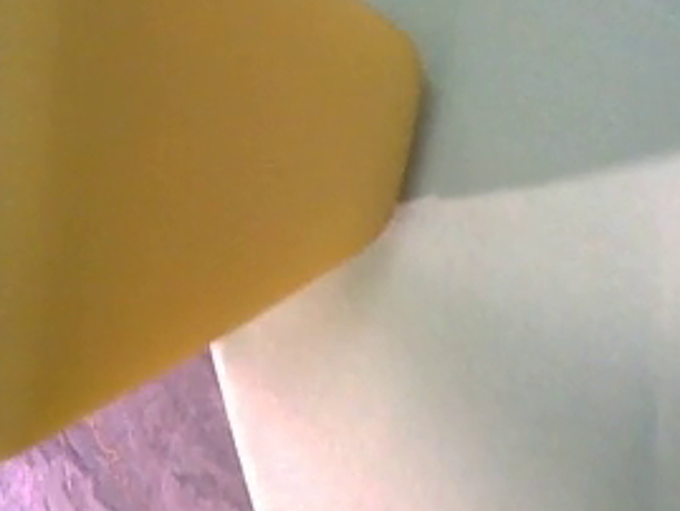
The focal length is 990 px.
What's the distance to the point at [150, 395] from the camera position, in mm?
98 mm

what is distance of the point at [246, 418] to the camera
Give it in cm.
8.9 cm

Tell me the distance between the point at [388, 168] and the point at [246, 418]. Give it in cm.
2.8 cm

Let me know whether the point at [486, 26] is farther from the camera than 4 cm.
yes

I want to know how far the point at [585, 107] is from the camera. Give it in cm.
7.1 cm

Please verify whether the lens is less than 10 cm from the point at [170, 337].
yes

